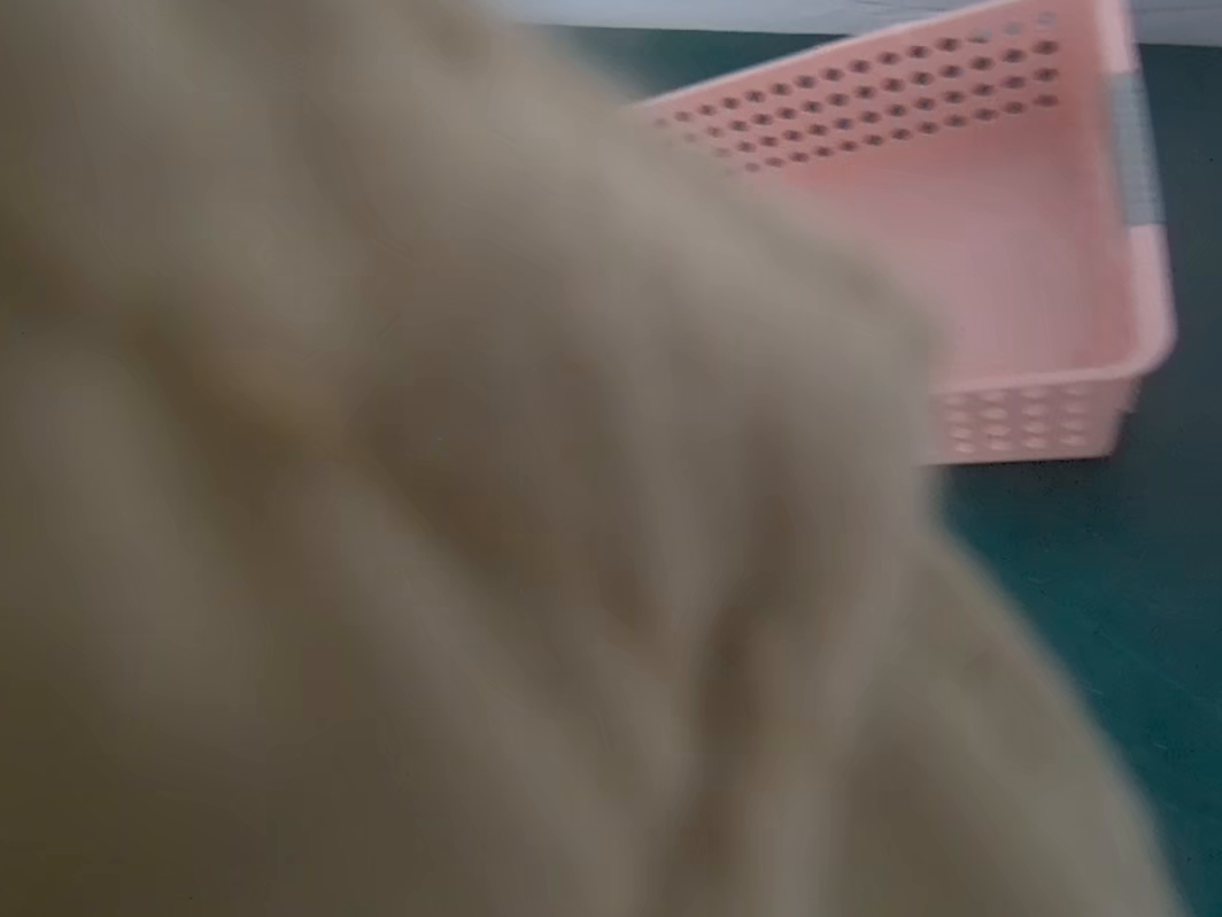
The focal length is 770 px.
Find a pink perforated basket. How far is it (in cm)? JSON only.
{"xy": [985, 190], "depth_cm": 44.7}
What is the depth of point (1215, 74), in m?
0.418
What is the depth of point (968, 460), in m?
0.380
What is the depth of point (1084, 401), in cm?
31.6
